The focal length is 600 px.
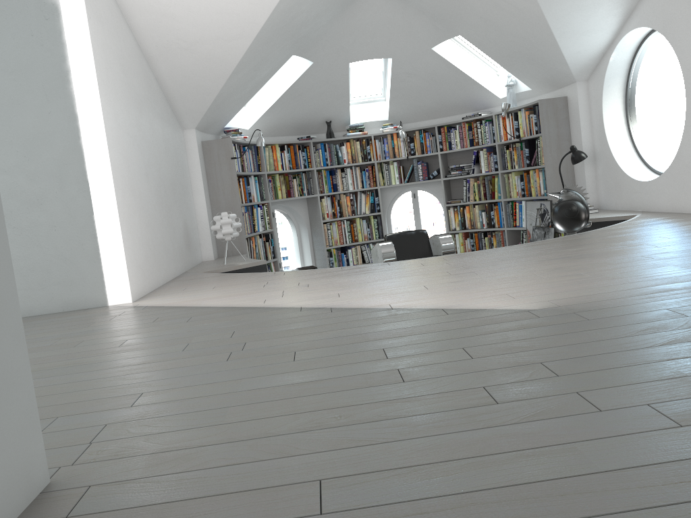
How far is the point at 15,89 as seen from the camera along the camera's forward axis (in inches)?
157

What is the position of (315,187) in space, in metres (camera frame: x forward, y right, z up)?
(8.54, -0.43, 0.77)

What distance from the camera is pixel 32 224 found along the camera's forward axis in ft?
13.3

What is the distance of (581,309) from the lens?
233 centimetres

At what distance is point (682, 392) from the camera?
1413 mm

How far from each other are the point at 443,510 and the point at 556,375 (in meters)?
0.73

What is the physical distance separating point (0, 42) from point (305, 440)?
381cm

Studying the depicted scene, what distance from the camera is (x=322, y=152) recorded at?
8604 millimetres

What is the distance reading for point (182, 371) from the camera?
2163 mm

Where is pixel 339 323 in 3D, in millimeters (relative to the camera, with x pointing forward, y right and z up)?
(2635, -28, -363)

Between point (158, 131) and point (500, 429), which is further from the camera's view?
point (158, 131)

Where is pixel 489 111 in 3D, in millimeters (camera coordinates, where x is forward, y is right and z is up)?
(8399, 2023, 1818)

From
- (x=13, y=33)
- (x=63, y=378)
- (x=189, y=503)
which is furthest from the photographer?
(x=13, y=33)

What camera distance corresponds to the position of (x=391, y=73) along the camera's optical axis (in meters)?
8.07

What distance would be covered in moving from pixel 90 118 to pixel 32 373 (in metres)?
2.15

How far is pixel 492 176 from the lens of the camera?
817 cm

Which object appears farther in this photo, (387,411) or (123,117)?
(123,117)

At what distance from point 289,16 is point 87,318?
3333 millimetres

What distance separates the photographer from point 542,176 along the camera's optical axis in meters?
7.33

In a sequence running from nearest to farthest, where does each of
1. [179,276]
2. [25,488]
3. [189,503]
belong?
1. [189,503]
2. [25,488]
3. [179,276]

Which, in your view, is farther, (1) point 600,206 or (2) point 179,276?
(1) point 600,206

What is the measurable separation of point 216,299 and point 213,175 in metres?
3.41

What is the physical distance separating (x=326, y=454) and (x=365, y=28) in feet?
22.2
